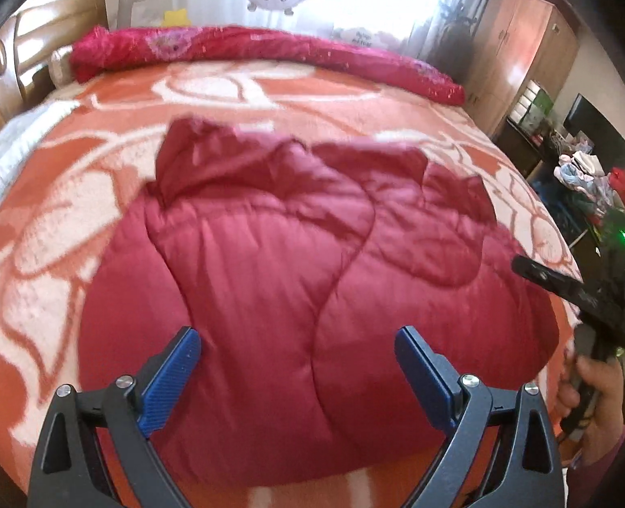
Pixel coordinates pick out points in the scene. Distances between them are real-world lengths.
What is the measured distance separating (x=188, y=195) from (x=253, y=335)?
0.117m

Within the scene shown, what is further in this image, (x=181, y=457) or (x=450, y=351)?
(x=450, y=351)

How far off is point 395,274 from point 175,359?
13.9 cm

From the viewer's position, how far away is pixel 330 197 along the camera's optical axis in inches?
7.51

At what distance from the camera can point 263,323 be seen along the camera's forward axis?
0.404 ft

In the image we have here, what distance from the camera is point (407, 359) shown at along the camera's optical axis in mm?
95

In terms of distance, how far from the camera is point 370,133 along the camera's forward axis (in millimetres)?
485

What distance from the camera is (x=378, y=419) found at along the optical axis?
4.31 inches

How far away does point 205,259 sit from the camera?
13.8cm

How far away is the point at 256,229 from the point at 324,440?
13.1 cm

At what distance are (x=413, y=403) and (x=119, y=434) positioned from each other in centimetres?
13.9

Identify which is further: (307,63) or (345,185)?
(307,63)

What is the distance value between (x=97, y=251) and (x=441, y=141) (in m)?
0.786

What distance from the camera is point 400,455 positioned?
0.107 meters

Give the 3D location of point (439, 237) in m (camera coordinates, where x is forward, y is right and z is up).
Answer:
(0.186, 0.105, 0.014)

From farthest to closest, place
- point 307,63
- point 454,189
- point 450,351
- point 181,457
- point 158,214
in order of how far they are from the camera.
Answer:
point 307,63 → point 454,189 → point 158,214 → point 450,351 → point 181,457

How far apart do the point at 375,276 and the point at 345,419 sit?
0.090 meters

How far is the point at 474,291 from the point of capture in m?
0.167

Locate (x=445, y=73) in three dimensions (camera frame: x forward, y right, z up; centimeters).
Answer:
(158.3, 124.1, 163.8)

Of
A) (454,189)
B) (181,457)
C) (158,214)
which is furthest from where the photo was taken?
(454,189)

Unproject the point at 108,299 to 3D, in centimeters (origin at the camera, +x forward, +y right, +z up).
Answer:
(10.7, -11.8, -2.6)

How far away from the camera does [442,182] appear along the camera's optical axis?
0.246 metres

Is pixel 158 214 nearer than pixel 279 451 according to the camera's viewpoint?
No
